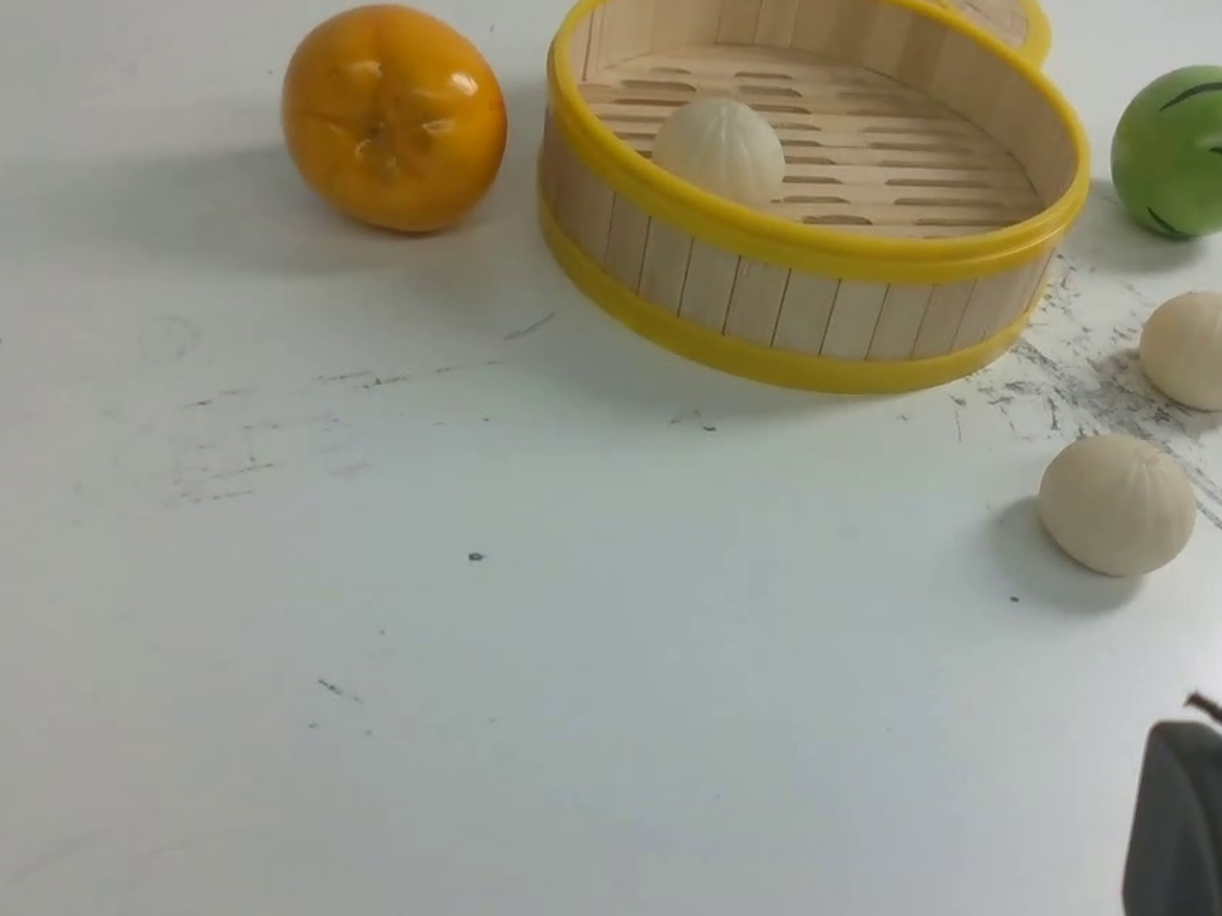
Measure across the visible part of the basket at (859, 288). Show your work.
Actual span: about 20.8 cm
Edges: (541, 152), (1080, 207)
Span in the image = sqrt((1080 - 541)^2 + (207 - 152)^2) = 542 px
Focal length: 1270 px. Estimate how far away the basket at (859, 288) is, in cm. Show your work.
Distance from the camera = focal length * actual span / span in the image = 1270 * 20.8 / 542 = 48.7 cm
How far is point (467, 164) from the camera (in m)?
0.471
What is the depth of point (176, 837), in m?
0.315
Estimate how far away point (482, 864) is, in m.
0.325
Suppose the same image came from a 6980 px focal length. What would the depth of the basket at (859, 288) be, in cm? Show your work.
Distance from the camera = focal length * actual span / span in the image = 6980 * 20.8 / 542 = 267.9 cm
